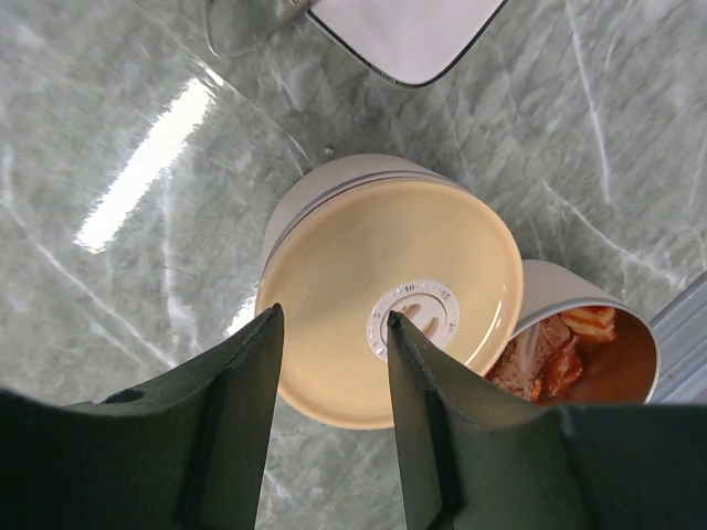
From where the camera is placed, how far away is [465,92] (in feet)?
0.727

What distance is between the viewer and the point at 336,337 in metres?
0.177

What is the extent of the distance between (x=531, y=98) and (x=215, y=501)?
0.234 metres

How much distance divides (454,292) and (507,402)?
11.1 centimetres

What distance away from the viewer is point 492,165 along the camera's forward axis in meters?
0.240

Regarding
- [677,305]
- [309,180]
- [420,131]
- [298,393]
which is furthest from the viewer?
[677,305]

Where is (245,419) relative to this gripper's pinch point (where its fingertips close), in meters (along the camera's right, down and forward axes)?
(-0.018, 0.017, -0.052)

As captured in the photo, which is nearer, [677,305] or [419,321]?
[419,321]

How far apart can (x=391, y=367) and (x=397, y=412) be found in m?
0.023

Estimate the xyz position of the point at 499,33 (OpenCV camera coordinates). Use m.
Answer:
(0.074, -0.117, 0.213)

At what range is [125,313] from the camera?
0.235m

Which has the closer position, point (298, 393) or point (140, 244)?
point (298, 393)

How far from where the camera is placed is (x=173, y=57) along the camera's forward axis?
19.3 cm

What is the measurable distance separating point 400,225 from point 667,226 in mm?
220

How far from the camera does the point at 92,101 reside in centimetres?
19.4

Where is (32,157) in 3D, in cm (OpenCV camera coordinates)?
(-14.8, -5.1, 19.8)

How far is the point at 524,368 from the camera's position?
10.16 inches

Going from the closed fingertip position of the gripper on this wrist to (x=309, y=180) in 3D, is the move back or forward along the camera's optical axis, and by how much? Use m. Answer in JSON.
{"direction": "forward", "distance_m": 0.055}

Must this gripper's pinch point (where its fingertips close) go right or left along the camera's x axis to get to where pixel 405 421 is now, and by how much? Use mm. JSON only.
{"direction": "right", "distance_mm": 18}

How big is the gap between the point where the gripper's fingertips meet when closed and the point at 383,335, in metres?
0.041

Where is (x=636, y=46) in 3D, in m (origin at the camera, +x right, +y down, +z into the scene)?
(0.152, -0.118, 0.228)

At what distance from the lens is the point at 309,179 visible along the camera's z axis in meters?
0.204

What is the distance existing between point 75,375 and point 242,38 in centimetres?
20.5

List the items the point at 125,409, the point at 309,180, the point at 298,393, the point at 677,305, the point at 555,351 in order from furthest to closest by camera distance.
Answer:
the point at 677,305 → the point at 555,351 → the point at 309,180 → the point at 298,393 → the point at 125,409

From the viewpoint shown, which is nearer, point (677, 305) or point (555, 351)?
point (555, 351)

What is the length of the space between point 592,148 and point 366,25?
153 mm

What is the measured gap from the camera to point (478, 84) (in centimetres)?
22.1
